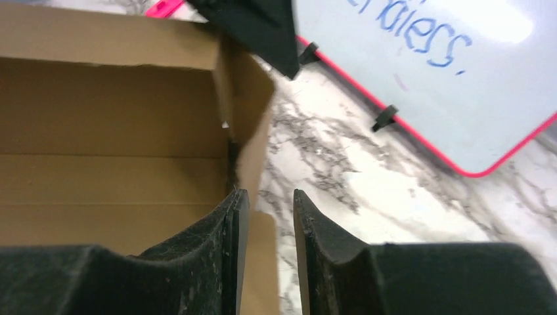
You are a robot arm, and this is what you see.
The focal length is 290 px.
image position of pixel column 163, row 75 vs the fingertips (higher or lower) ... Higher.
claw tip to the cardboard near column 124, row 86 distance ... 0.172 m.
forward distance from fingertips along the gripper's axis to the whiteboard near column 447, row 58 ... 0.239 m.
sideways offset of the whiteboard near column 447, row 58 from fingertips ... Right 0.213 m.
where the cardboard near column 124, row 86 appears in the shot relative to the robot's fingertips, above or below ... Above.
